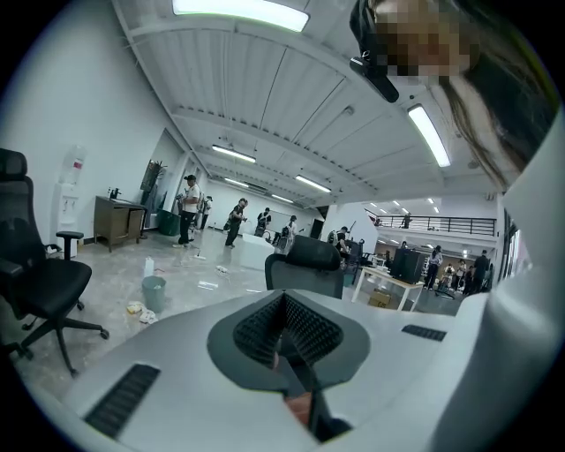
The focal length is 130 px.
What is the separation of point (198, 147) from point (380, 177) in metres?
5.61

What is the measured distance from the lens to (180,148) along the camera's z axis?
332.1cm

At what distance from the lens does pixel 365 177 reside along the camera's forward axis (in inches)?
122.78

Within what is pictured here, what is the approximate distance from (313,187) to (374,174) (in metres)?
2.44

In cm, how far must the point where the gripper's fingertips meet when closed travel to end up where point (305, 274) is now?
65.4

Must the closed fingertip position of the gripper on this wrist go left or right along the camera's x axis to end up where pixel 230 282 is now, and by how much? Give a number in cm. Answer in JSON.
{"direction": "left", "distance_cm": 86.7}

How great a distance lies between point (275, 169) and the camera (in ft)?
14.36

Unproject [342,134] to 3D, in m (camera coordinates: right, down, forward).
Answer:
(1.078, -1.657, 2.015)

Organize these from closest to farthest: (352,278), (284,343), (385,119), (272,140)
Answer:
1. (284,343)
2. (385,119)
3. (272,140)
4. (352,278)

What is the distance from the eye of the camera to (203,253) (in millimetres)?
2885

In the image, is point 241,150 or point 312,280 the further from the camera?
point 241,150

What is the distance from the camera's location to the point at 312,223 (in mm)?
5921

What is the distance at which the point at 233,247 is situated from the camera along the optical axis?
4.36 meters

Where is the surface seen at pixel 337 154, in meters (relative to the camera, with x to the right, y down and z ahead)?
(1.209, -1.607, 2.635)

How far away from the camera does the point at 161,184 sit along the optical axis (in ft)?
9.72

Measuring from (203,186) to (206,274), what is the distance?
4489mm

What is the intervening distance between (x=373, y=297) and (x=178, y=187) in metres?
6.78

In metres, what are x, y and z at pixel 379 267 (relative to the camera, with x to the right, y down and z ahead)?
(2.120, 0.924, 2.512)

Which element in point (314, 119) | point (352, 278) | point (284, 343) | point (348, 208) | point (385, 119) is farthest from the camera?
point (348, 208)

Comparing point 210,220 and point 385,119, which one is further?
point 210,220

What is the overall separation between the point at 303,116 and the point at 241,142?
77.08 inches

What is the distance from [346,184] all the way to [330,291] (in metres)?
4.03

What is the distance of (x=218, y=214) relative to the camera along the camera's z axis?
5313 mm

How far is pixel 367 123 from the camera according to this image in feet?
5.13

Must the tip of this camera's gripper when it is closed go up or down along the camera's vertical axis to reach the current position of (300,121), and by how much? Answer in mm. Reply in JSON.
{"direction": "up", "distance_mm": 1928}

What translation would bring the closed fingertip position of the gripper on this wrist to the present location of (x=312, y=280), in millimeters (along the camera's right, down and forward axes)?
(156, 255, 610)

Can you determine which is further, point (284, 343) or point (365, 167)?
point (365, 167)
